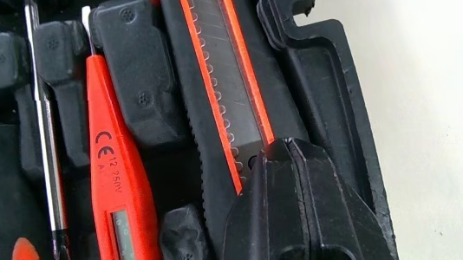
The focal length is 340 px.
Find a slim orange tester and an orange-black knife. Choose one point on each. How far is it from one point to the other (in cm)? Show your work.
Slim orange tester: at (114, 185), depth ≈ 9.9 cm
Orange-black knife: at (222, 71), depth ≈ 10.2 cm
Gap across the image ≈ 4.5 cm
Depth gap = 10.2 − 9.9 = 0.3 cm
Total distance = √(gap across the image² + depth gap²) = √(4.5² + 0.3²) = 4.5 cm
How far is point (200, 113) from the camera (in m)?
0.099
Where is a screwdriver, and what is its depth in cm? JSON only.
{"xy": [44, 141], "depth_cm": 10.8}
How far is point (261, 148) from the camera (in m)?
0.098
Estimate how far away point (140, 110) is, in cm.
10.1
